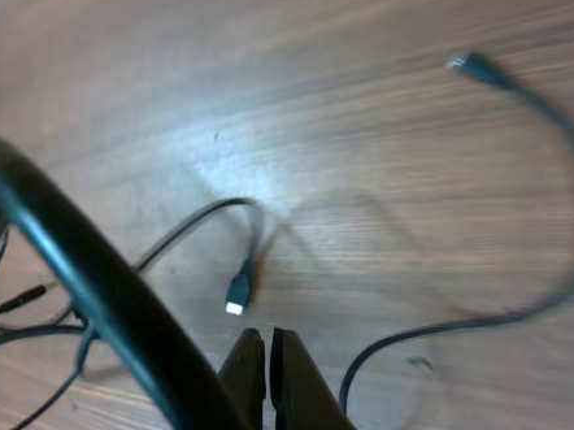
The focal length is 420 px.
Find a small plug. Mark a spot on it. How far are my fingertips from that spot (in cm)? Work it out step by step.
Where the fingertips would meet: at (271, 350), depth ≈ 9.5 cm
Small plug: at (240, 287), depth ≈ 39.6 cm
Ahead = object depth - fingertip depth = 39.6 - 9.5 = 30.1 cm
Right of the fingertips ≈ -2.9 cm
Down from the fingertips ≈ 5.2 cm
Total distance = √(ahead² + right² + down²) = √(30.1² + (-2.9)² + 5.2²) = 30.7 cm
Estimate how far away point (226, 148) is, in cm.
41.3
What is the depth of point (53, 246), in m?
0.049
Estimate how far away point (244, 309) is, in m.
0.396
